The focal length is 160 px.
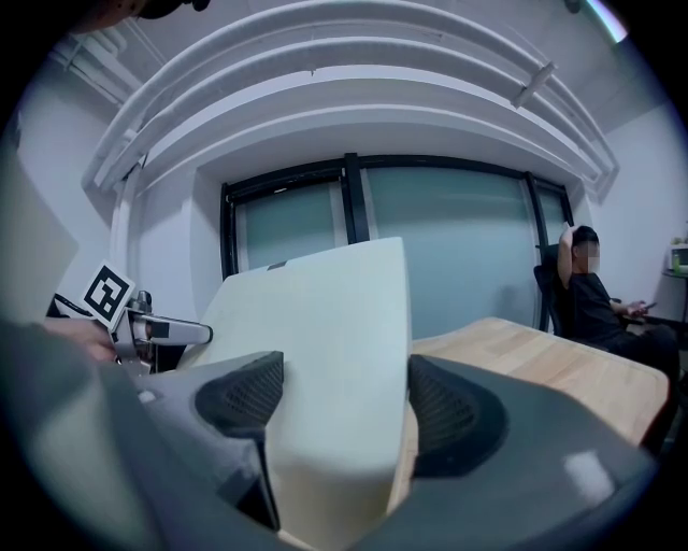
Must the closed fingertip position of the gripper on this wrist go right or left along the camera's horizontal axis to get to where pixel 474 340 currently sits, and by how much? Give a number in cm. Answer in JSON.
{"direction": "right", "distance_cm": 50.3}

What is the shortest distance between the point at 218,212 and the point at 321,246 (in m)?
0.775

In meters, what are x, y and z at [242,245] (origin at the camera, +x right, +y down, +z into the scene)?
(-0.722, -0.206, 1.026)

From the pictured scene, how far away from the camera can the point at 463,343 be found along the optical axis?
49.9 centimetres

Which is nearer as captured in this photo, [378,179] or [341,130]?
[341,130]

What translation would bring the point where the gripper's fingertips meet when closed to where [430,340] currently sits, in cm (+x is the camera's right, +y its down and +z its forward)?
(35.5, 21.3, 48.4)

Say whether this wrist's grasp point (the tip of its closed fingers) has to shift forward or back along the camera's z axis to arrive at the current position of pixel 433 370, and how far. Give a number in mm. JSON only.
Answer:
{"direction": "back", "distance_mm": 46}

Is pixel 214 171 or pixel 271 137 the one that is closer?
pixel 271 137

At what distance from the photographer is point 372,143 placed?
0.819m

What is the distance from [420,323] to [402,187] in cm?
92.6

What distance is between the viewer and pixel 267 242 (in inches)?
40.52

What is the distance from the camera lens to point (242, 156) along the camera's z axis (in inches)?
28.79

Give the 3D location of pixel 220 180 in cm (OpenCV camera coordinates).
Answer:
(-87.0, -66.6, 87.9)

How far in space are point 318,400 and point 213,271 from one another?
112.9cm

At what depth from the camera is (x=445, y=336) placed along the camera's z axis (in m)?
0.594

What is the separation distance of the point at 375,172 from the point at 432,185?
1.376 ft

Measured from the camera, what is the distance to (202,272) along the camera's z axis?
2.517 ft

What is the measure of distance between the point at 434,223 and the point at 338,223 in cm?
65.4

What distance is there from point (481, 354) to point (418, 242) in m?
0.758

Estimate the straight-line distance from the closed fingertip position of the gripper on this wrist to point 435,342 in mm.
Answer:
621

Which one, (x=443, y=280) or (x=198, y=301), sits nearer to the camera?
(x=198, y=301)

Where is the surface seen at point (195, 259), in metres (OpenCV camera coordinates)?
(-0.839, -0.086, 0.717)

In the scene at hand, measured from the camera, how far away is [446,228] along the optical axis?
0.989 m

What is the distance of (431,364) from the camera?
6.6 cm

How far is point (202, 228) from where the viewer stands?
77.5cm
